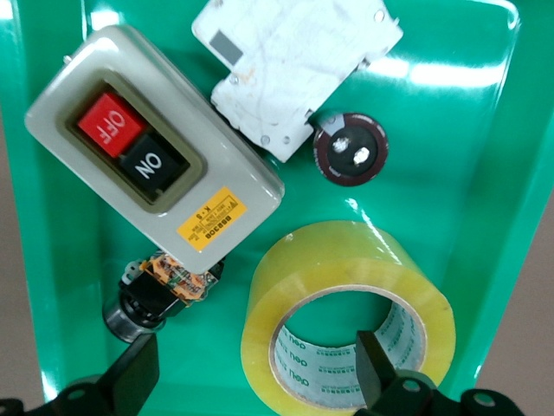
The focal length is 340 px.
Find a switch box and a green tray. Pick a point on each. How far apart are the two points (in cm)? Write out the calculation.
Switch box: pixel (119, 116), depth ≈ 12.7 cm
Green tray: pixel (460, 97), depth ≈ 17.5 cm
Gap in the image plane ≈ 15.8 cm
Depth gap = 17.5 − 12.7 = 4.8 cm
Distance = √(gap in the image plane² + depth gap²) = √(15.8² + 4.8²) = 16.5 cm
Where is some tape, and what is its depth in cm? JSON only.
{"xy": [299, 377], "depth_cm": 19.9}
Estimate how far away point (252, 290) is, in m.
0.19
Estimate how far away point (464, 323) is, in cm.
19.9
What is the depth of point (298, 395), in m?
0.19
